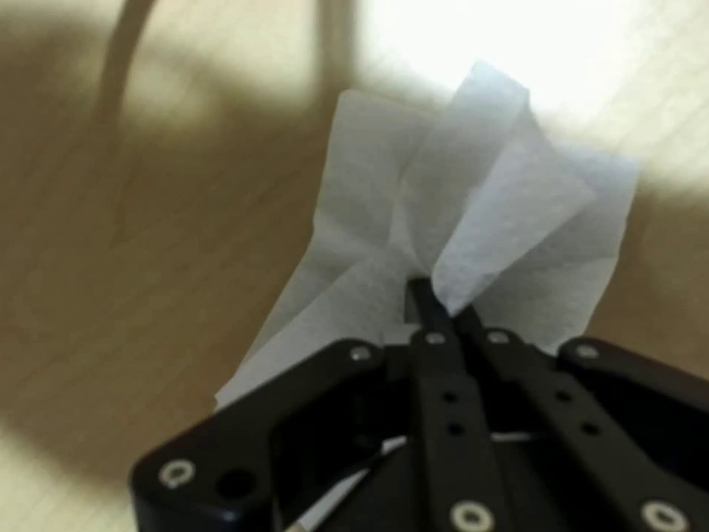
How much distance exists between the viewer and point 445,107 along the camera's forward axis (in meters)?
0.166

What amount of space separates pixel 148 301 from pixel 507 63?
148mm

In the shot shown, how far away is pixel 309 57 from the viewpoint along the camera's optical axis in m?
0.172

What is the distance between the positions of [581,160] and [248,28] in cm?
11.2

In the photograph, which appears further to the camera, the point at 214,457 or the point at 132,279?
the point at 132,279

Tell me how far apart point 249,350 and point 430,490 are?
11.9cm

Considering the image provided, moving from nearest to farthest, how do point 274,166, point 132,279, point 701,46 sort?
1. point 701,46
2. point 274,166
3. point 132,279

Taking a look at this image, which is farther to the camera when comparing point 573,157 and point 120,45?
point 120,45

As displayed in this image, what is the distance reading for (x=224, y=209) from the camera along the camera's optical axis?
0.188 m

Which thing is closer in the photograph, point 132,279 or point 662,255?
point 662,255

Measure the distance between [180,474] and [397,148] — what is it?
117 mm

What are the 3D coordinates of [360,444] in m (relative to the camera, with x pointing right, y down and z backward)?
(0.001, 0.041, -0.123)

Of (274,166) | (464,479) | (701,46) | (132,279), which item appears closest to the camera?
(464,479)

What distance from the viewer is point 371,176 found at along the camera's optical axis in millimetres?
173

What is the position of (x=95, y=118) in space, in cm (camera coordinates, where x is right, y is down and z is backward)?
(-9.3, -5.3, -19.3)

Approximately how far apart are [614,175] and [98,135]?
17.3 centimetres

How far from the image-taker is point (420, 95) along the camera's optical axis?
0.167 meters

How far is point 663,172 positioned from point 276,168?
0.116 m

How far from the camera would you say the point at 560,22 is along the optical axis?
154 mm

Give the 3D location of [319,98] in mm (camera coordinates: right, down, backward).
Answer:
(-11, -54, -174)

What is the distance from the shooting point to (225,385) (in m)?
0.184

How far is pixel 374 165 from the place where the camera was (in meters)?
0.172

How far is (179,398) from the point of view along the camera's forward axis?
206 millimetres
